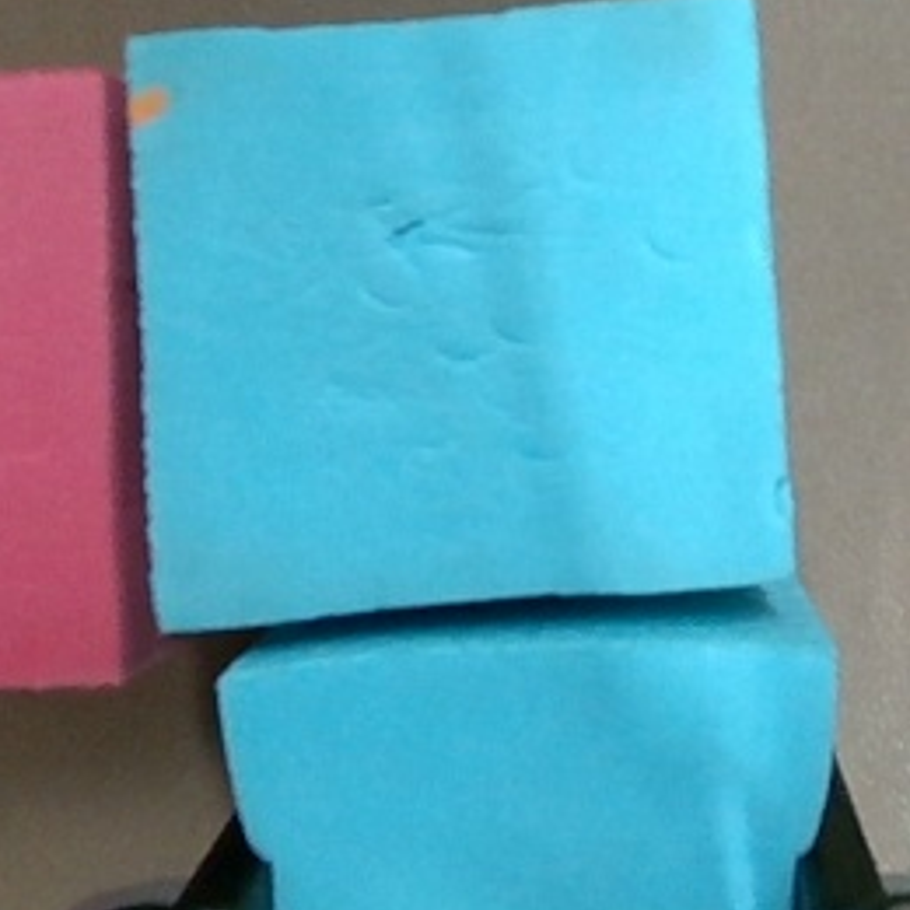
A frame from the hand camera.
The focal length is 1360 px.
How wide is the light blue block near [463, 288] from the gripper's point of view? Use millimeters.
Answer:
60 millimetres or so.
